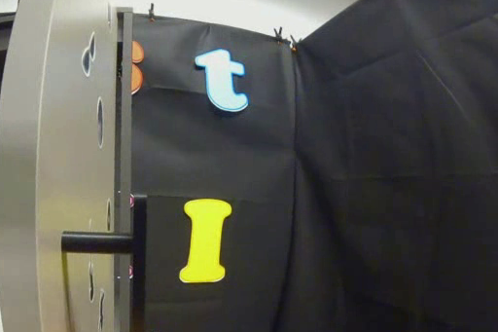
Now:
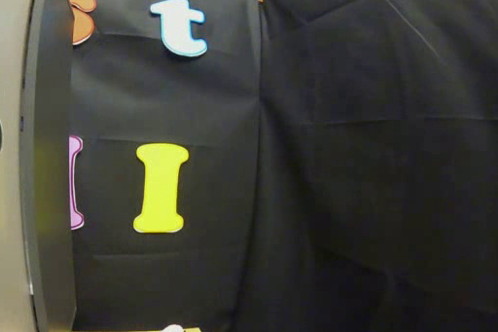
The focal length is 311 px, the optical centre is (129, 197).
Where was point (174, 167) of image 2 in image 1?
[218, 221]
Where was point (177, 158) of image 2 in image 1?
[221, 212]
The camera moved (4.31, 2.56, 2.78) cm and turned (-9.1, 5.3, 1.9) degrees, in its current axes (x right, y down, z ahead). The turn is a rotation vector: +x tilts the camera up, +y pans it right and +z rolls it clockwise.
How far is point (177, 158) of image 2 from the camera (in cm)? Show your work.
Same point in image 1: (221, 212)
Lens distortion: too large to triangulate
Estimated depth ≈ 96.8 cm
